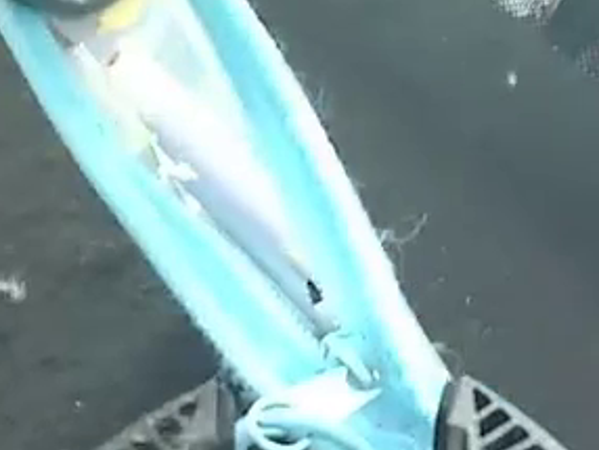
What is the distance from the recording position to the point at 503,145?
0.456m

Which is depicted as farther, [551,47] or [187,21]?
[551,47]

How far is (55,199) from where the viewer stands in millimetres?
341

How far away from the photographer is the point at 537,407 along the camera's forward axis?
348 mm

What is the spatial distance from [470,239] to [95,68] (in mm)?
263

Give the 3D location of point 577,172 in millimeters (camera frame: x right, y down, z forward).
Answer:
(134, -25, 458)

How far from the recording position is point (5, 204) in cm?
33.2

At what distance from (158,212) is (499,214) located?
0.921 feet

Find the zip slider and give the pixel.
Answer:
(334,379)

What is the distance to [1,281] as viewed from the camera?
1.016 feet

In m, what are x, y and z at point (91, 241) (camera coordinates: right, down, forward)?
(-0.073, 0.006, 0.333)

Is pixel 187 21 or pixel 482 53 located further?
pixel 482 53

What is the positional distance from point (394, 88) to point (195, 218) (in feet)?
1.028

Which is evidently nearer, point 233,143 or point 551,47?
point 233,143

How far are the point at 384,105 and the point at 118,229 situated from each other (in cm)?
16.1

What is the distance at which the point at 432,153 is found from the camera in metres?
0.433

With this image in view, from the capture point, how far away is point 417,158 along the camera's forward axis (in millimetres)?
427

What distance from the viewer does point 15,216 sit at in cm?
33.0
